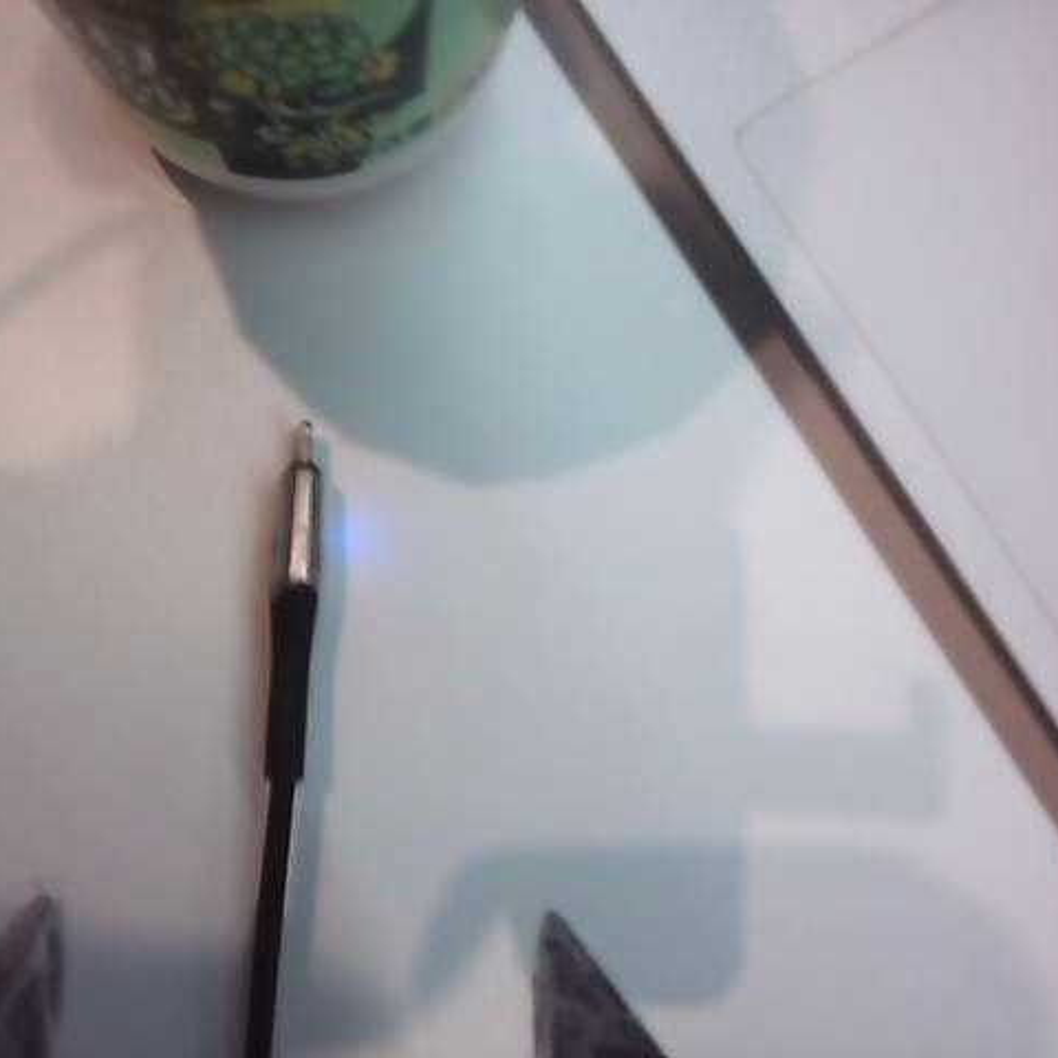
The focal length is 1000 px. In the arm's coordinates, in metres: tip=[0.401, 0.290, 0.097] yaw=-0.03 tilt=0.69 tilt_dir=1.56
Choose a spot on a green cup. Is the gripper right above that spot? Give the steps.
Green cup: pixel (272, 98)
Going straight down, the gripper lands at: (338, 825)
Offset right in the picture ≈ -0.008 m
Offset up in the picture ≈ 0.092 m
Picture right, in the arm's axes = (cos(yaw), sin(yaw)) = (cos(-0.03), sin(-0.03)) = (1.000, -0.030)
Picture up, in the arm's axes = (-sin(yaw), cos(yaw)) = (0.030, 1.000)
Move = offset right × picture right + offset up × picture up = -0.008 × (1.000, -0.030) + 0.092 × (0.030, 1.000) = (-0.005, 0.092) m
Goal = tip + move = (0.401, 0.290) + (-0.005, 0.092) = (0.396, 0.382) m
Length of the move = √((-0.005)² + 0.092²) = 0.092 m
Lined up (within 0.02 m)? 0.092 ≥ 0.02, so no
